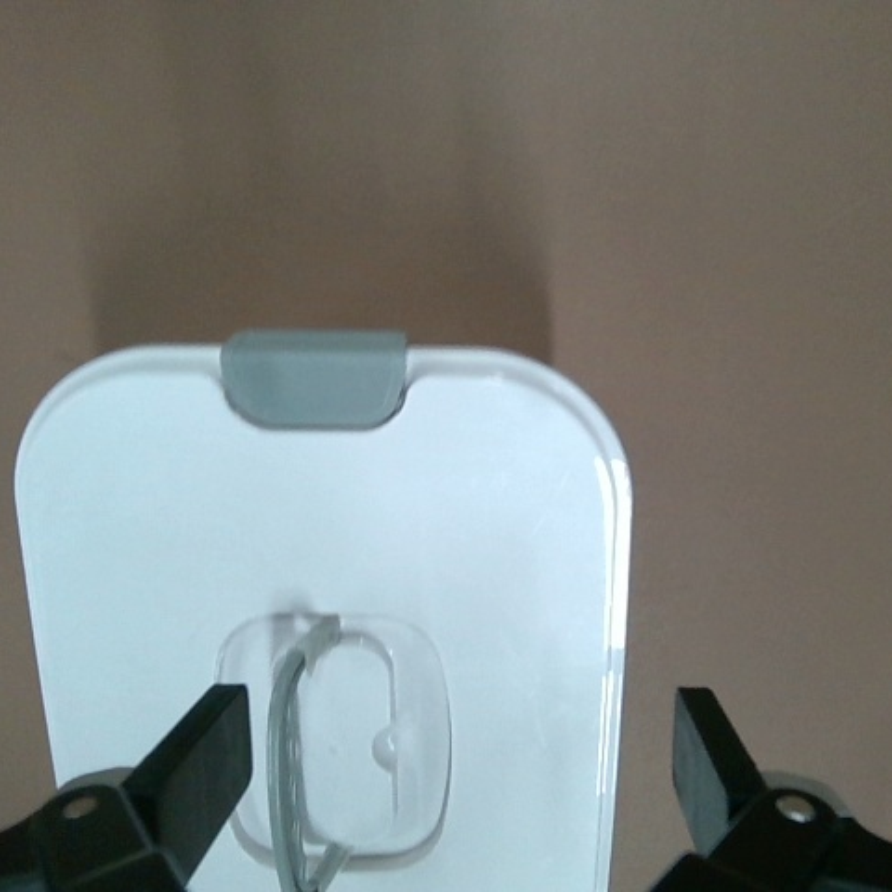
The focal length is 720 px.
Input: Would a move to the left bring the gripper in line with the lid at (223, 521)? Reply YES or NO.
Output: YES
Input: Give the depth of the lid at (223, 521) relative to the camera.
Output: around 0.275 metres
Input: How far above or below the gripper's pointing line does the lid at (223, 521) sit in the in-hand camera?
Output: up: 0.027 metres
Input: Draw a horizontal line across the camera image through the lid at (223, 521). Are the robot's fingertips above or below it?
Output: below
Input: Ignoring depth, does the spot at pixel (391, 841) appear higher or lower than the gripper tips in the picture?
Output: lower
